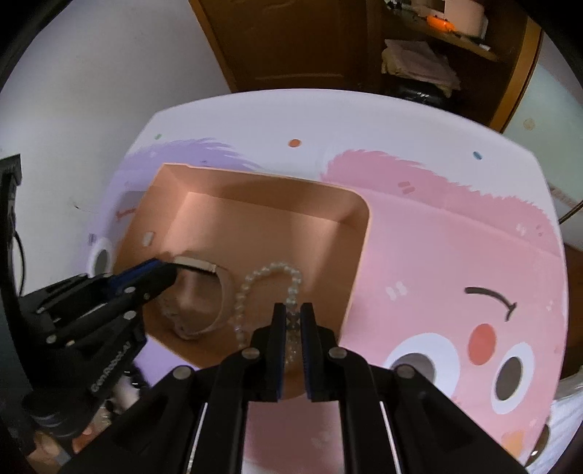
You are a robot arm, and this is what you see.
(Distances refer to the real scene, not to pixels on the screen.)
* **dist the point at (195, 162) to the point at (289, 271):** 17.3 centimetres
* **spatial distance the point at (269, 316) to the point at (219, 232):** 8.4 centimetres
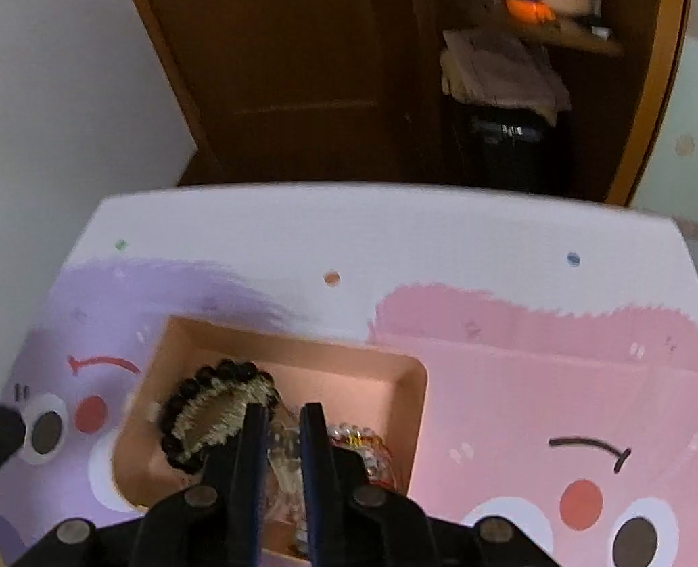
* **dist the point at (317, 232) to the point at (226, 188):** 12.3 centimetres
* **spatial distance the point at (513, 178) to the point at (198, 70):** 107.7 centimetres
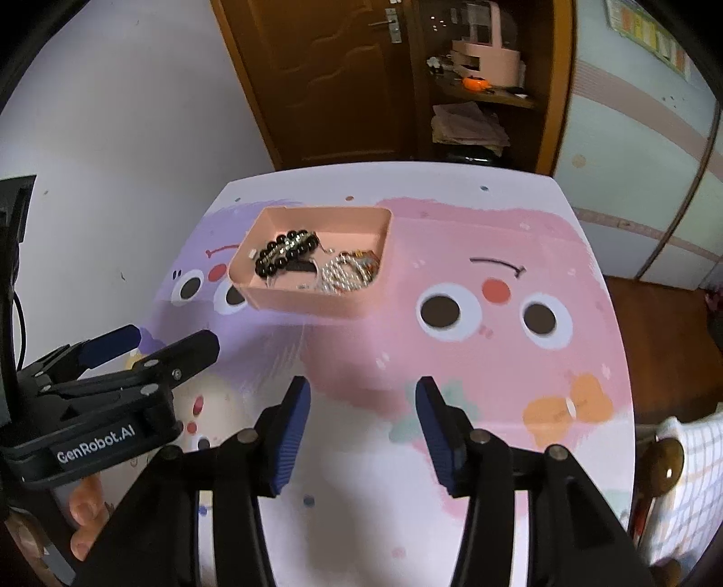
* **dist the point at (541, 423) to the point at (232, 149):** 147.0 centimetres
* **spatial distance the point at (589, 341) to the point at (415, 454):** 22.2 centimetres
